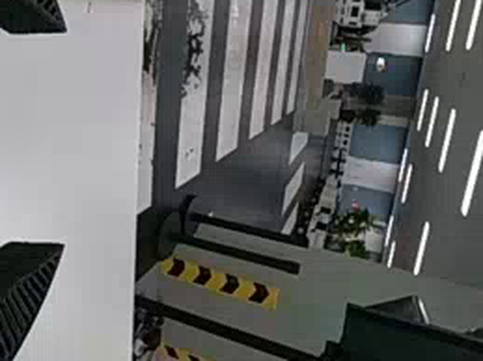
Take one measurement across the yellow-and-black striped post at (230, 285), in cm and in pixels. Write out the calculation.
Real size: about 78.5 cm
Endpoints: (161, 264), (277, 299)
Size in the image = sqrt((277 - 161)^2 + (299 - 264)^2) = 121 px
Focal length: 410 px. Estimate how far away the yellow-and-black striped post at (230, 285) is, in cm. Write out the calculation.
Depth = focal length * real size / size in the image = 410 * 78.5 / 121 = 266.0 cm
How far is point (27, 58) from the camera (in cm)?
45.4
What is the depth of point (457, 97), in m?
7.593
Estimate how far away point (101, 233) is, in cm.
64.7
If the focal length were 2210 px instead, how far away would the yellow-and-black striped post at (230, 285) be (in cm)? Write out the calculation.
Depth = focal length * real size / size in the image = 2210 * 78.5 / 121 = 1433.8 cm
